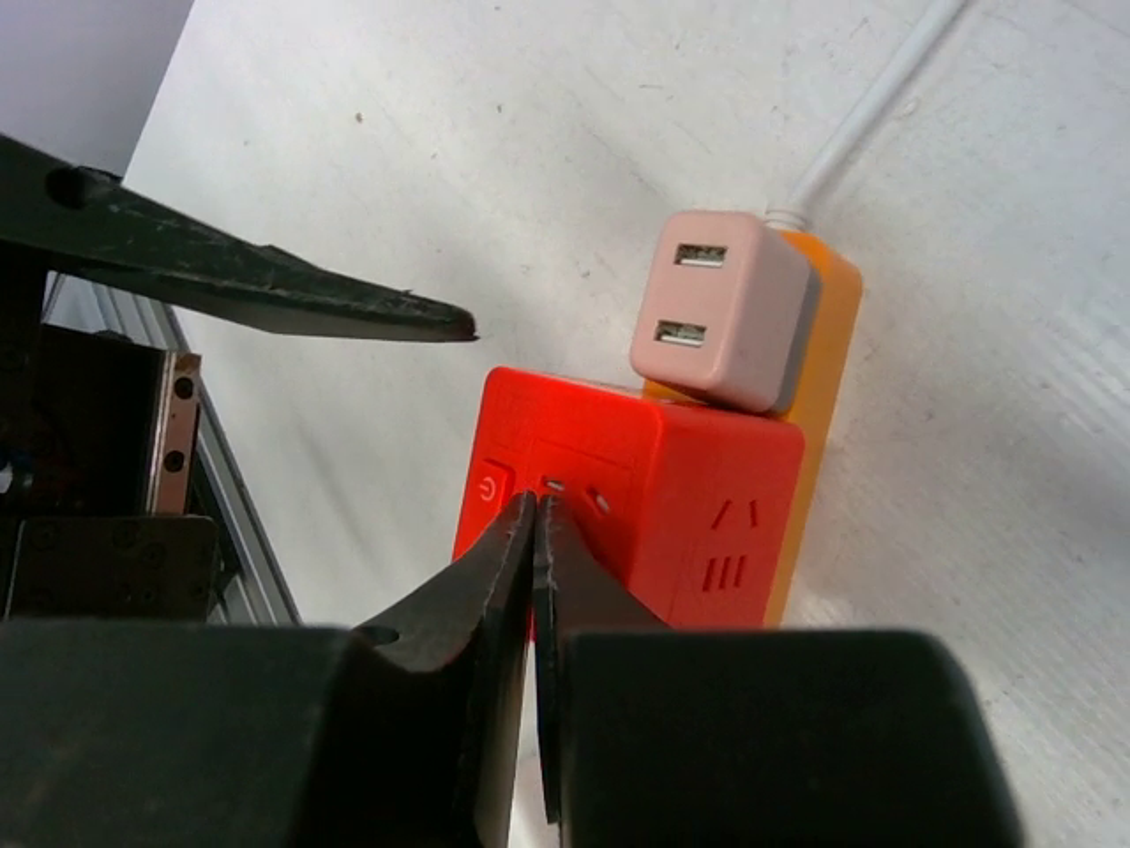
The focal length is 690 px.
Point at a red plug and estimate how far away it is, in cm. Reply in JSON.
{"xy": [677, 490], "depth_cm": 14.1}
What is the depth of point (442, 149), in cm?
32.4
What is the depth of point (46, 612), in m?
0.151
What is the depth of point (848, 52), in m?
0.211
